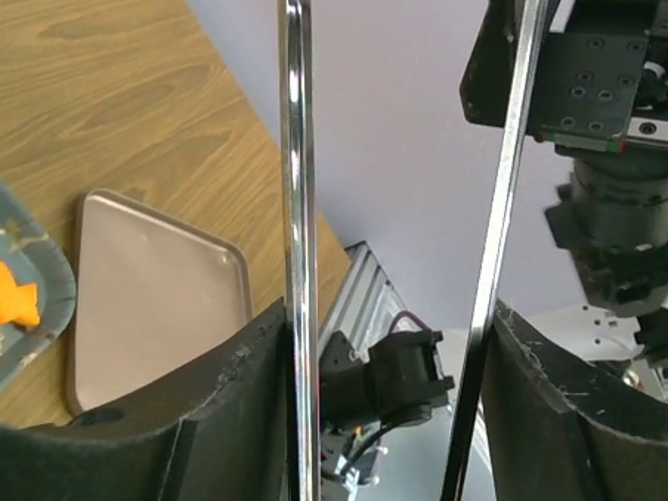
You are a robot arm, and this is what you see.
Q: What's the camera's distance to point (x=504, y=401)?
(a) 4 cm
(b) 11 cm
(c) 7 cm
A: b
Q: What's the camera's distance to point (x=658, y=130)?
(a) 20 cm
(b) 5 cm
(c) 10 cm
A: a
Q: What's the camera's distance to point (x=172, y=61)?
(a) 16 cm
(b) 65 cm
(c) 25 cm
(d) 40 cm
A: b
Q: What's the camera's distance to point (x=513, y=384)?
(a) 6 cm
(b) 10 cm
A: b
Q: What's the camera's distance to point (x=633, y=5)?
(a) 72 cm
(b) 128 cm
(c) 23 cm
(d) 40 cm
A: c
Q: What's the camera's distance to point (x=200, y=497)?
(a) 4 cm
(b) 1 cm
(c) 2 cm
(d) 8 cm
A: d
